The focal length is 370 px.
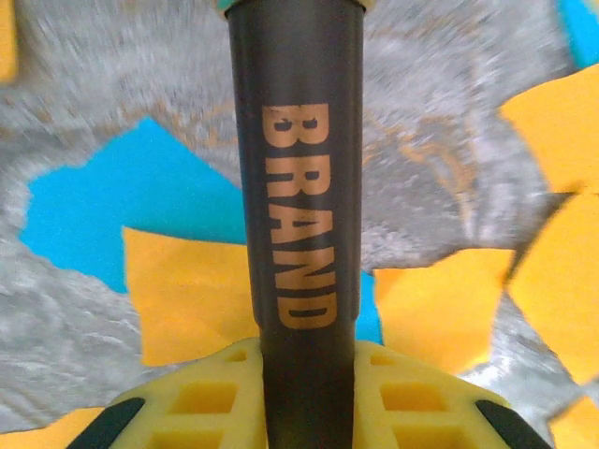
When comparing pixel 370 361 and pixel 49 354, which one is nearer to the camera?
pixel 370 361

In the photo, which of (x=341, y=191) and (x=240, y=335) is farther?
(x=240, y=335)

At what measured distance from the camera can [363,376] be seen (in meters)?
0.069

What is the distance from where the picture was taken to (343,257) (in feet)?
0.216

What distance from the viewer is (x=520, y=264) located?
5.10 inches

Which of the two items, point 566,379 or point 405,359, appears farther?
point 566,379

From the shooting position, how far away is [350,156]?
0.203 ft

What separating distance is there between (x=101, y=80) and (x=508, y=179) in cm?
14.6

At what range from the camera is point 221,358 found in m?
0.076

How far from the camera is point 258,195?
6.3 cm

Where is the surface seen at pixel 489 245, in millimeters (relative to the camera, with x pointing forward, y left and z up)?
(131, -66, -7)

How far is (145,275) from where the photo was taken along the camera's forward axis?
12.8 centimetres

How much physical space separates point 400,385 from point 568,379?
0.357 ft

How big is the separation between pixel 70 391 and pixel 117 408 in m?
0.096

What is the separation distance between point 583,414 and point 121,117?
19.9 cm

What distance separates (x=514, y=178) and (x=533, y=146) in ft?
0.042

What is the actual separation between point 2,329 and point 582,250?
0.211 metres

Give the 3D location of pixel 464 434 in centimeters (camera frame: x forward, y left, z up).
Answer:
(5.4, -2.4, -3.1)

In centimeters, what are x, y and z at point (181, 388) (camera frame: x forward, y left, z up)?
(6.5, 2.2, -2.9)

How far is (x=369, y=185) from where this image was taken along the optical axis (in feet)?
0.423

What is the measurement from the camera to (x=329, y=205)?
6.2 cm
